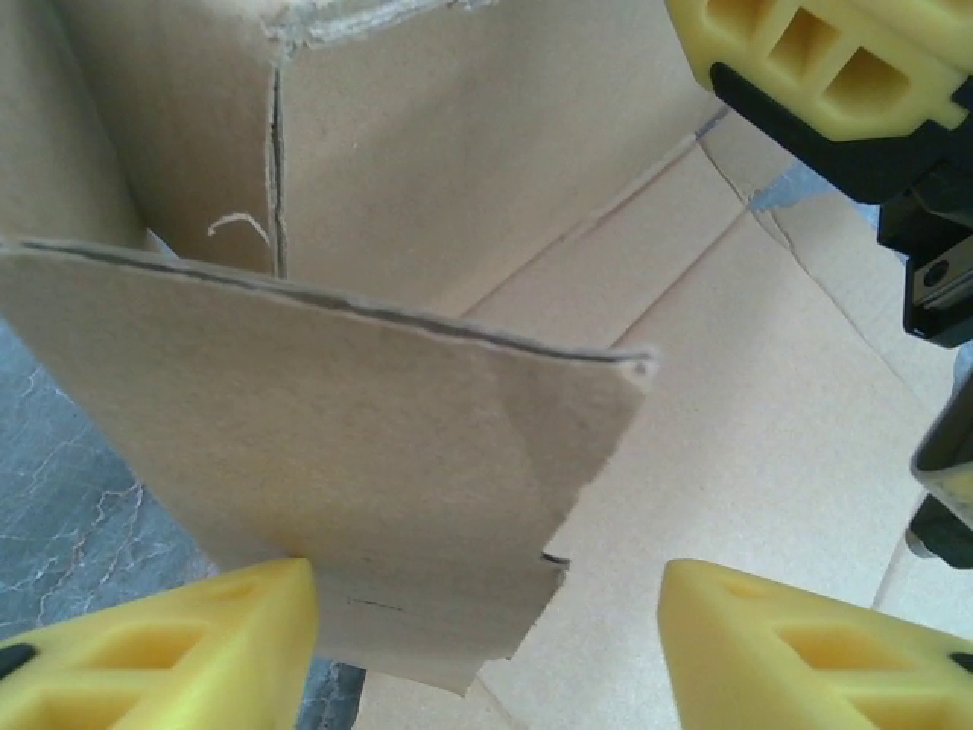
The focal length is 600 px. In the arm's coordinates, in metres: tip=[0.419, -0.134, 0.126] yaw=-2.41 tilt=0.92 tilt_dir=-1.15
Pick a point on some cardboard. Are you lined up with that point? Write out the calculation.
Cardboard: pixel (400, 449)
Going straight down, the gripper lands at: (486, 587)
Gap right in the image ~ -0.021 m
Gap up in the image ~ 0.014 m
Image right, in the arm's axes = (cos(yaw), sin(yaw)) = (cos(-2.41), sin(-2.41)) = (-0.744, -0.668)
Image up, in the arm's axes = (-sin(yaw), cos(yaw)) = (0.668, -0.744)
Move = gap right * image right + gap up * image up = -0.021 * (-0.744, -0.668) + 0.014 * (0.668, -0.744) = (0.025, 0.004) m
New position = tip + move = (0.419, -0.134) + (0.025, 0.004) = (0.444, -0.130) m
Distance to move = sqrt(0.025**2 + 0.004**2) = 0.025 m
Lined up (within 0.02 m)? 0.025 >= 0.02, so no
